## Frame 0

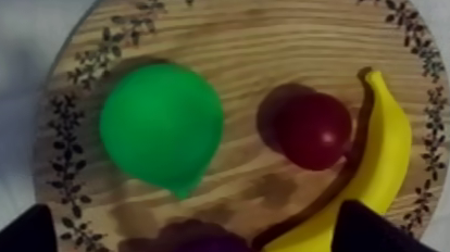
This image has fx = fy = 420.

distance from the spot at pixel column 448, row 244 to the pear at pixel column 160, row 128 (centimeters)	32.1
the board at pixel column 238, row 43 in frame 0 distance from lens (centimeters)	27.3
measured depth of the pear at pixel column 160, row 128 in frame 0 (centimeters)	22.5
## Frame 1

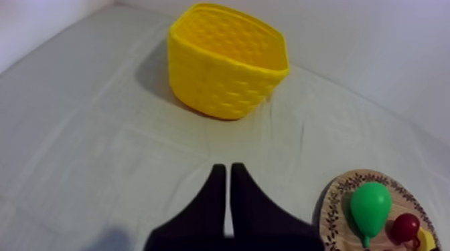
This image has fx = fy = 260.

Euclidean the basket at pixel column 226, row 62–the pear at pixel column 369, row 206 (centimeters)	29.1
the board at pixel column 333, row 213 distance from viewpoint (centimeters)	34.8
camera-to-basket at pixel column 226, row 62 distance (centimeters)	34.0
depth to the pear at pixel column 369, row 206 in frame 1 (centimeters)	32.3
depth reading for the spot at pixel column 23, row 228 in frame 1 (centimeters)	20.7
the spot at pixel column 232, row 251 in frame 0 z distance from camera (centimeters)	27.3
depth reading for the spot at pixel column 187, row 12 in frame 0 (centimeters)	25.7
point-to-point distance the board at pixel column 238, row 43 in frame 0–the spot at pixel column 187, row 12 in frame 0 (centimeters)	4.0
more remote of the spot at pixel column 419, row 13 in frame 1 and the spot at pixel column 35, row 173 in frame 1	spot at pixel column 419, row 13 in frame 1
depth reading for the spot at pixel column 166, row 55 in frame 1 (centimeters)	51.4
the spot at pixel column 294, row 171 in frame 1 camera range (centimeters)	40.0
